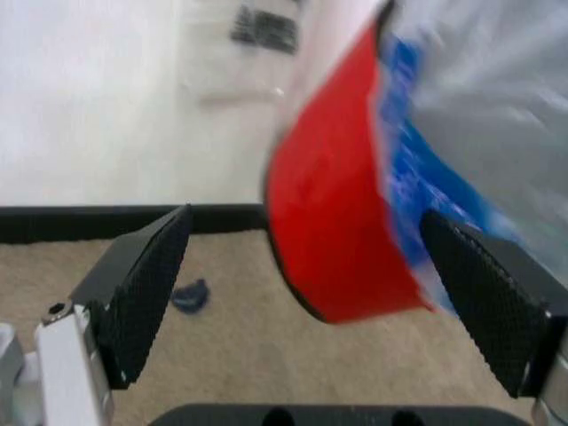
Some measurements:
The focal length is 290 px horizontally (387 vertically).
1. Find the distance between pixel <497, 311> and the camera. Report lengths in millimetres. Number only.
84
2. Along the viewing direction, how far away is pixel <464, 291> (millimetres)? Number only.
98
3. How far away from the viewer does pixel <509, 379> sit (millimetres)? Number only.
80
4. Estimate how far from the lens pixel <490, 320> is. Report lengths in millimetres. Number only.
87
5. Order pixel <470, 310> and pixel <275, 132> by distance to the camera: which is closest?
pixel <470, 310>
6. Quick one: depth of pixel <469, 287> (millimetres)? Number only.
96
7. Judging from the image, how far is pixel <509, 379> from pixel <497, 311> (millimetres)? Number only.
14
